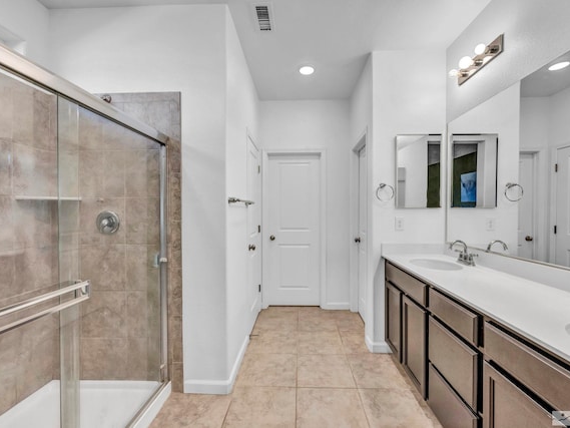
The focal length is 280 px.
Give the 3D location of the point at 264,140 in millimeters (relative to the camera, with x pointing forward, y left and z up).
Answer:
(3534, 251, 930)

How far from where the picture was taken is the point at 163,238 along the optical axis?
1941mm

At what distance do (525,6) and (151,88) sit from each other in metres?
2.43

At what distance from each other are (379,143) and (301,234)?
1607 mm

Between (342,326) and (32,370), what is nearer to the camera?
(32,370)

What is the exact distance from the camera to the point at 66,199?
4.28 feet

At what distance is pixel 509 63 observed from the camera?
5.83ft

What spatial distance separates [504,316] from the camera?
3.46 feet

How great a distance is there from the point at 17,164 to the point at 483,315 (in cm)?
229

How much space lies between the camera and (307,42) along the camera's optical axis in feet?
7.72

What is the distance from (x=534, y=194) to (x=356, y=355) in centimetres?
181

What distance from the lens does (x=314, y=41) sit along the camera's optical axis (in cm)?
234

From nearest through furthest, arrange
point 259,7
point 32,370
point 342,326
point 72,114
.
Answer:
point 72,114 → point 32,370 → point 259,7 → point 342,326

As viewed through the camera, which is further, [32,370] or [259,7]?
[259,7]

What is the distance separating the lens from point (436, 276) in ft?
5.52

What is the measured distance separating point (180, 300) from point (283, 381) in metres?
0.98

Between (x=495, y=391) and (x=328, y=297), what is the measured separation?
8.26 ft

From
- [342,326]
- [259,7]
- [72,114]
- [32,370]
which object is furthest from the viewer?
[342,326]

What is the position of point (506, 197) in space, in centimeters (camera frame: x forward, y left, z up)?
(178, -145, 10)

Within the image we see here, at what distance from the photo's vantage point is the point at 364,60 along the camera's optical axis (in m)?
2.63

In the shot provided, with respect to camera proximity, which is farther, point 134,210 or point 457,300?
point 134,210

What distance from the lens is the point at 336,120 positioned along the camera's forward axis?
3.50 meters

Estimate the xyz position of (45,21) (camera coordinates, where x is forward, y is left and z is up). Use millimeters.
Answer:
(1976, 1664, 1338)
